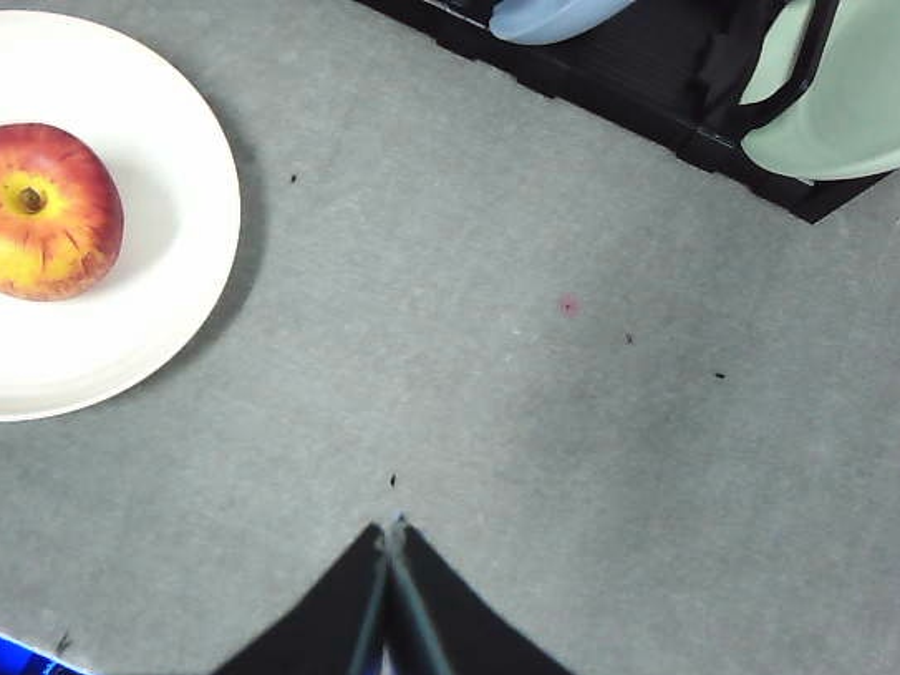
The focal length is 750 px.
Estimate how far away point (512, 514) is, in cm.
37.3
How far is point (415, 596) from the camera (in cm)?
10.0
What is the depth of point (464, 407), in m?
0.380
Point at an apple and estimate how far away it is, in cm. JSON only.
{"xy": [29, 199], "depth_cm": 31.4}
